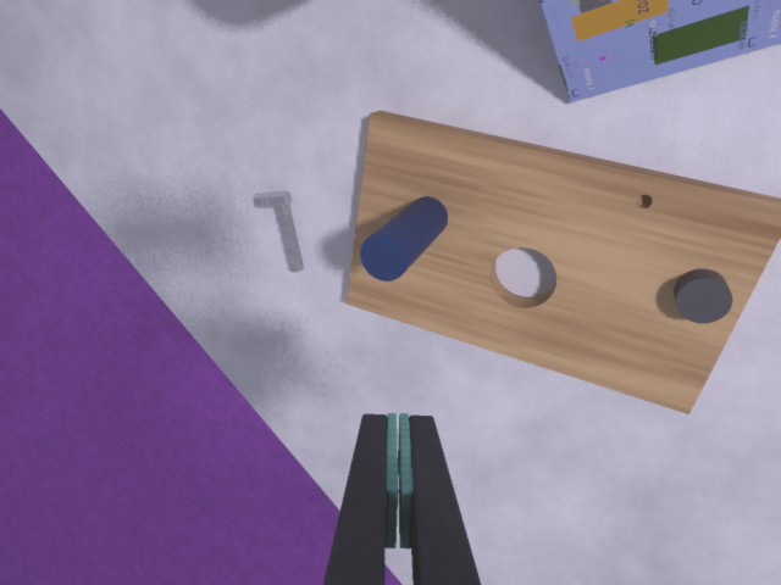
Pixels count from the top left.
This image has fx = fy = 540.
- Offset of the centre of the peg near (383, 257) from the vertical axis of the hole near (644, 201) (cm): 9.6
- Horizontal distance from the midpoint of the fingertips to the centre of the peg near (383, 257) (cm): 3.9
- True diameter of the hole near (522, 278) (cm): 3.1
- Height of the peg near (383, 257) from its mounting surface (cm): 6.0
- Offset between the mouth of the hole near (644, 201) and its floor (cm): 0.6
